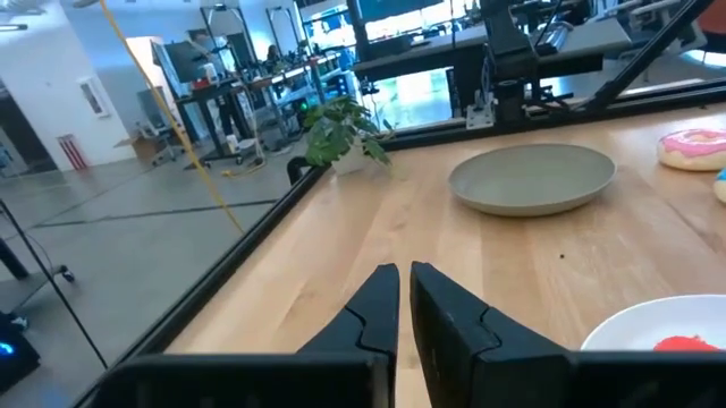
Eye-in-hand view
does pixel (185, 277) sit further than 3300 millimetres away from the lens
No.
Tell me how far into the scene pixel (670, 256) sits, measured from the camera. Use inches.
About 12.2 inches.
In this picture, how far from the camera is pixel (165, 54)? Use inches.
About 143.4 inches.
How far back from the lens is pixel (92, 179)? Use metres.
About 4.707 metres.
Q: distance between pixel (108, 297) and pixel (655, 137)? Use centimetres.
About 261.1 centimetres.
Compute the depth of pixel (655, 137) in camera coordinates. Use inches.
About 20.6 inches.
